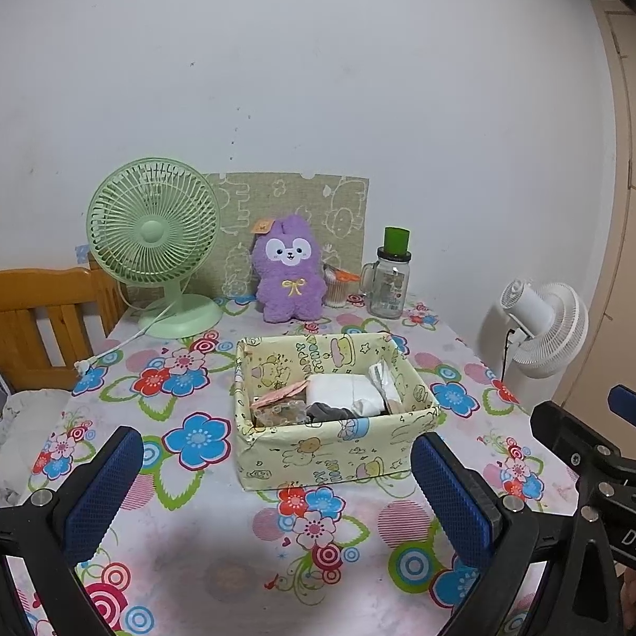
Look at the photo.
Prompt: A cursor meant for the purple plush toy was placed on the green fan by mistake. Which direction, as seen in this photo, corrects it: right or left?
a: right b: left
Response: a: right

Prompt: To close the gap between the green fan and the purple plush toy by moving only the purple plush toy, which way should the arm slide it in the image, right or left?
a: left b: right
Response: a: left

